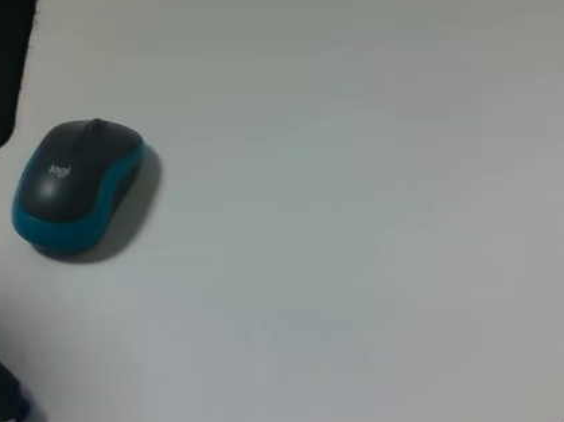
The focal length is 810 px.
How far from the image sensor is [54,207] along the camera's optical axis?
1.376 feet

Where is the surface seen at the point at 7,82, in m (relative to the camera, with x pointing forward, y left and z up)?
(0.509, 0.175, 0.082)

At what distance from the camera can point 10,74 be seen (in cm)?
51.3

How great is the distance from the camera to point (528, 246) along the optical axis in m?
0.44

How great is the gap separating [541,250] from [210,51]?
0.24 metres

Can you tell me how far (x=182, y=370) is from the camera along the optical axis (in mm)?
397

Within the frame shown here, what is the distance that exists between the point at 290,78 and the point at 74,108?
0.14m

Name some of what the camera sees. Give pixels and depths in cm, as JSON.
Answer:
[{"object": "mouse", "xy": [78, 186], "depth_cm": 42.4}]

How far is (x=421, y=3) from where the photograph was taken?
560 millimetres

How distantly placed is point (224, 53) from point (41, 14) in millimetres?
134

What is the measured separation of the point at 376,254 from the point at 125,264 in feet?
0.44

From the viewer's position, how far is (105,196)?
1.413 ft

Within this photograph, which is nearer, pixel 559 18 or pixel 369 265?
pixel 369 265

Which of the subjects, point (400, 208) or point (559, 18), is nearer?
point (400, 208)

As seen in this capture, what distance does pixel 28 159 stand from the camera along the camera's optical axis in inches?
18.92

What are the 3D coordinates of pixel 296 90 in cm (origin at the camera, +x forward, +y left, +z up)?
(51.2, -0.9, 7.5)

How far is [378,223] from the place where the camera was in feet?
1.48

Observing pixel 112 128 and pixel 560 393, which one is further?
pixel 112 128
